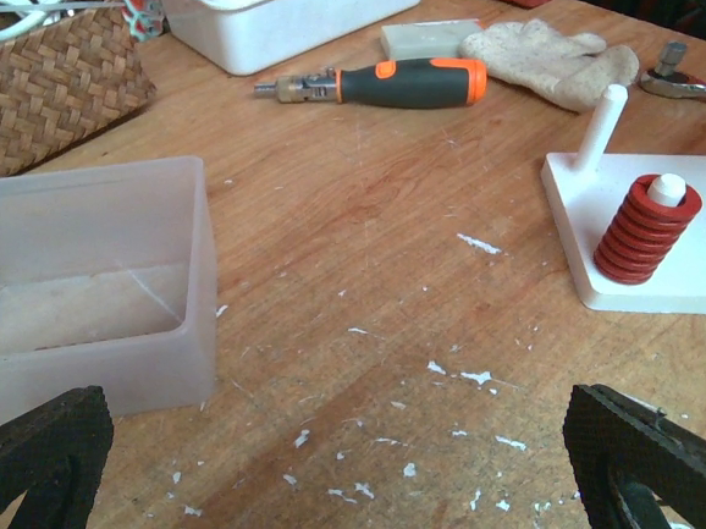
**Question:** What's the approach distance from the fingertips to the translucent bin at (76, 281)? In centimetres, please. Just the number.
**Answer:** 16.9

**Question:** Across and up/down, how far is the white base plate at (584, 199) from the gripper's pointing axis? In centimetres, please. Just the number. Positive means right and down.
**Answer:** (15.2, 3.1)

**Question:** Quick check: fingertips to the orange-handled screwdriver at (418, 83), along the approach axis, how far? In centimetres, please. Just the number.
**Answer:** 31.6

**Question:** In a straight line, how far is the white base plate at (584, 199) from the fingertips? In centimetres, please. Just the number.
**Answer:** 25.8

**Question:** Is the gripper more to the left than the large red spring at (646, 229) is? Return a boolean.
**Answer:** true

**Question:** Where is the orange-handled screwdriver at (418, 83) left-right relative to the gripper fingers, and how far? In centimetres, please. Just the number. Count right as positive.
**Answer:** 6.2

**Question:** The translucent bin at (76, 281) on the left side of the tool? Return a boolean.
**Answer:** true

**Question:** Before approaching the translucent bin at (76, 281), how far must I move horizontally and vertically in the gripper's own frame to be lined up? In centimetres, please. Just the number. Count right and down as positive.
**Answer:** (-15.5, 7.0)

